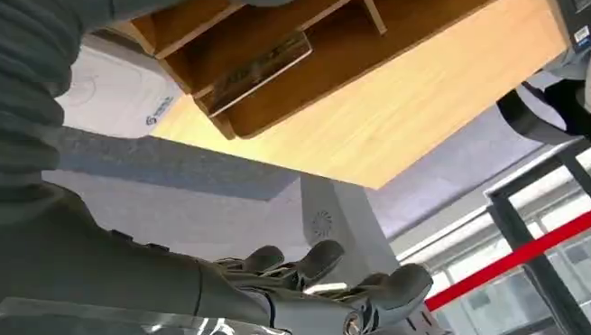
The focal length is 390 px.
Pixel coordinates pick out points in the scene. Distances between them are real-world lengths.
How far is the spot at pixel x=243, y=212 from the spot at pixel x=509, y=108? Answer in a sentence.
=> I get 148.1 cm.
At which pixel can you see any box, and how far away, in centimetres? (Use not visible if it's out of view.)
=> x=372, y=51, 20.3 cm
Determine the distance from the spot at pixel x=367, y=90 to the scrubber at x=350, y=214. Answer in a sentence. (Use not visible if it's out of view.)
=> not visible
Give the range difference of the spot at pixel x=329, y=109 relative to the spot at pixel x=344, y=48. Tell me briefly.
=> Estimated 23.3 cm.
